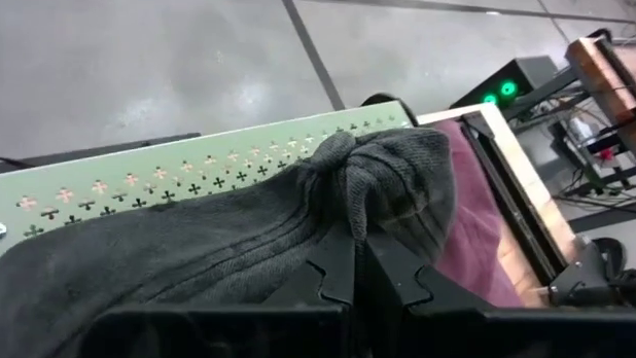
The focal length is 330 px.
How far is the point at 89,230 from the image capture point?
0.16 m

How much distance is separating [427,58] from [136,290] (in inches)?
97.35

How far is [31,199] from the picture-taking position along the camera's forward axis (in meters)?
0.17

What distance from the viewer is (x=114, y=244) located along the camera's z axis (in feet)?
0.50

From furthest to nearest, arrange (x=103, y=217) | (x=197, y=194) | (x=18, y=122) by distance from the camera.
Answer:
(x=18, y=122) → (x=197, y=194) → (x=103, y=217)

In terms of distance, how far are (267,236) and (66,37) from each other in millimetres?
1535

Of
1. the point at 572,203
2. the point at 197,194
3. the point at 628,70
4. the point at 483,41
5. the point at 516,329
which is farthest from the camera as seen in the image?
the point at 483,41

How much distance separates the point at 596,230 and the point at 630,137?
0.38 m

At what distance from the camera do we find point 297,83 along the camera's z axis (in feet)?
5.44

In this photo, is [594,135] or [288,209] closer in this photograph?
[288,209]

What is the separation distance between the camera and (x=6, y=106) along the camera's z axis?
3.471ft

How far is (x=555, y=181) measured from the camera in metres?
2.31

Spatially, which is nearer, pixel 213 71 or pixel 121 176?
pixel 121 176

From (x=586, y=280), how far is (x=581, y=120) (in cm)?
233.7

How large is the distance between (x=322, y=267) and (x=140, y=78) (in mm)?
1465

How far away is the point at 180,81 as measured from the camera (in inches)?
53.97

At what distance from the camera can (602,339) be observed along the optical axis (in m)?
0.04

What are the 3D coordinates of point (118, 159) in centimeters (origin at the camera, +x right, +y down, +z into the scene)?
(-11.7, -1.1, 19.6)

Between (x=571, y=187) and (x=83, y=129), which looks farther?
(x=571, y=187)

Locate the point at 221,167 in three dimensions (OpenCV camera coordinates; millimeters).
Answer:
(-63, -8, 220)

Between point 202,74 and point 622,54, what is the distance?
1819 millimetres

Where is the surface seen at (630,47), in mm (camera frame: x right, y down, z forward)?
(1448, -608, 1521)

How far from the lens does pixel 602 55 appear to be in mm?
1333
